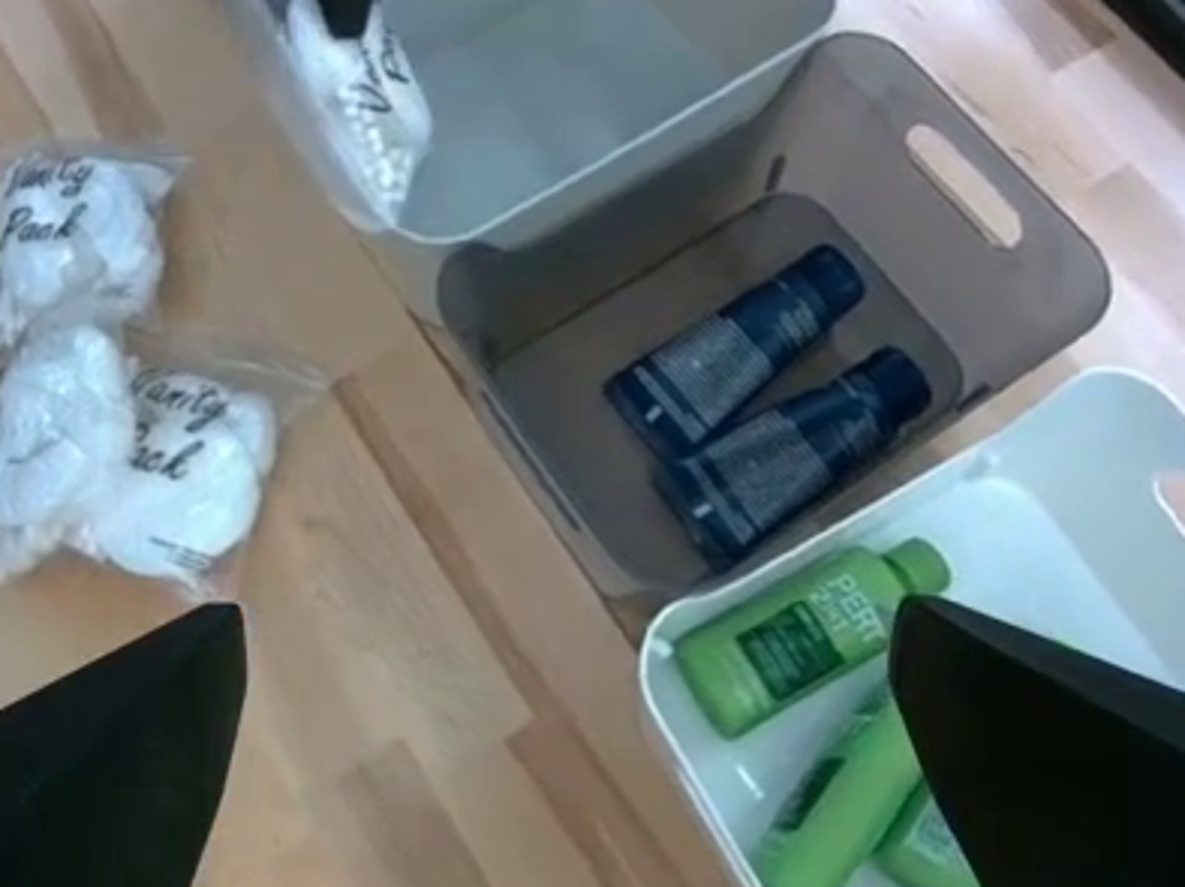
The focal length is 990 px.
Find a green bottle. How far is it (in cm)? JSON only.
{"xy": [807, 629], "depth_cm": 33.2}
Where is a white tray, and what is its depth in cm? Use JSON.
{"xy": [1054, 527], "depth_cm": 37.1}
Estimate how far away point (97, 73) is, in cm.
44.7
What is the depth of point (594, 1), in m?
0.453
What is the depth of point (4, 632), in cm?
36.5
